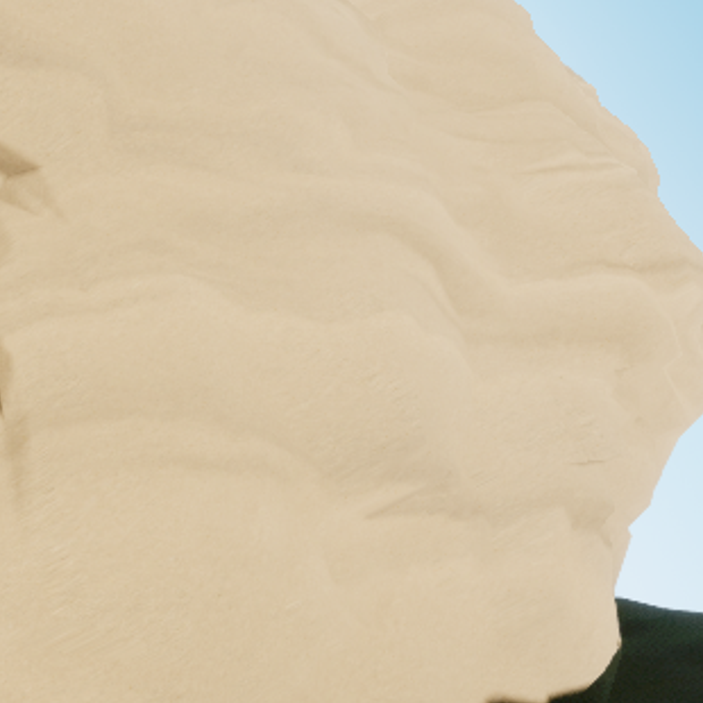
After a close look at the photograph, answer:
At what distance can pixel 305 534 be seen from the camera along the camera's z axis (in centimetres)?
667

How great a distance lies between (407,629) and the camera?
24.5 ft

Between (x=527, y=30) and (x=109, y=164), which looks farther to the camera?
(x=527, y=30)

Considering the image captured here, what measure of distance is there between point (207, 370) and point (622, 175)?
6131 millimetres

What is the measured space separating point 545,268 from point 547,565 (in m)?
3.23

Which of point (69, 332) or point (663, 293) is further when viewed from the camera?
point (663, 293)

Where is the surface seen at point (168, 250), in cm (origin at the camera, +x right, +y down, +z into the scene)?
(-173, -96, 660)

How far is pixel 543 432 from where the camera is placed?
8111 millimetres

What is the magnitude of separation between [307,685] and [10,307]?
4205mm

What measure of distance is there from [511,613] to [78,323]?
526 cm

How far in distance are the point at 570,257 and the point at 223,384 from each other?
4.72 metres

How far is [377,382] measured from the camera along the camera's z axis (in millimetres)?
6970

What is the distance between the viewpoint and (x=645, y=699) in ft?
36.1

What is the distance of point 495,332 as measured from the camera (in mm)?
8419

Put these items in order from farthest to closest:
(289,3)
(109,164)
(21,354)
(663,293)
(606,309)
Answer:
(663,293)
(606,309)
(289,3)
(109,164)
(21,354)

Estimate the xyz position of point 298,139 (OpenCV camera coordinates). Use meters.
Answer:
(-0.57, -2.25, 7.48)

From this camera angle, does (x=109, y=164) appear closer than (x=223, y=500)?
No

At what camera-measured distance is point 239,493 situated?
20.2ft

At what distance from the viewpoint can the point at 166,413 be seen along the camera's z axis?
19.8 feet

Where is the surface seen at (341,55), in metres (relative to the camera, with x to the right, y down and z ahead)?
(-0.13, -3.51, 8.38)

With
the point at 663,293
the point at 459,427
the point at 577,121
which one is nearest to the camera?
the point at 459,427

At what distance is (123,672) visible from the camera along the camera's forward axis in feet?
18.9

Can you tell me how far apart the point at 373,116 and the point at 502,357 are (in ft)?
9.82
